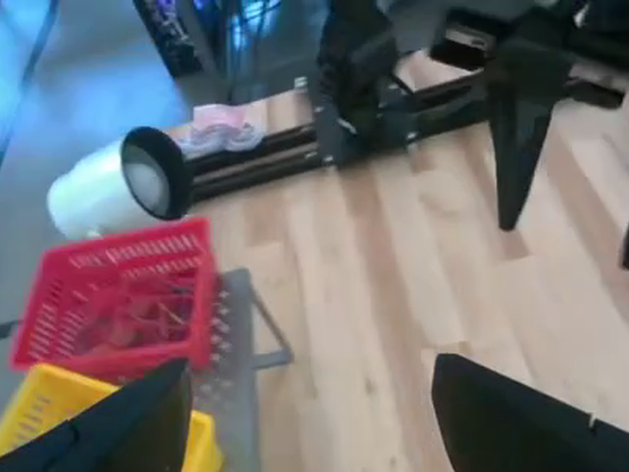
(1) Q: in the gripper frame, how should the end effector translate to align with the yellow basket seen at <57, 393>?
Solution: 16.6 centimetres to the left, 14.0 centimetres down
(2) How far should I advance the hand so its fingertips are level with the yellow basket seen at <57, 393>?
Solution: approx. 22.1 centimetres
